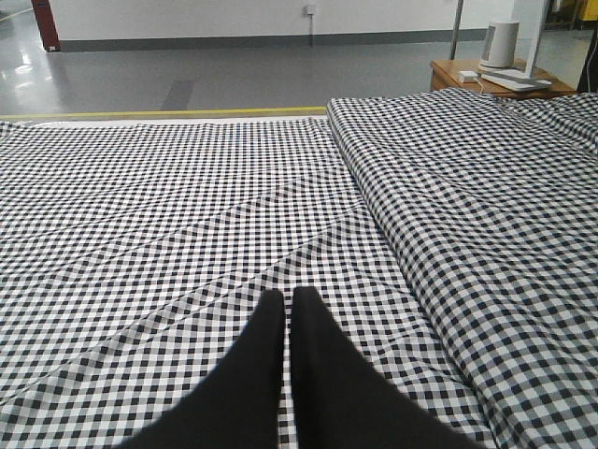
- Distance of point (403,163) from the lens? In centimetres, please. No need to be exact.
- 100 cm
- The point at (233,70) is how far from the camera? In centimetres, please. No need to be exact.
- 388 cm
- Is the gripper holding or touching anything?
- The gripper doesn't appear to be holding anything.
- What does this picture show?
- A black and white checked cloth is spread over a flat surface, with a white device on a wooden stand at the far right and a dark gripper at the bottom edge.
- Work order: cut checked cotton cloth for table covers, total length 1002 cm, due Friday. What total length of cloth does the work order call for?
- The work order calls for 1002 cm of cloth.
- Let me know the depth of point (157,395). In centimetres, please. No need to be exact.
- 60 cm
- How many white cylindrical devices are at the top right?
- There is one.
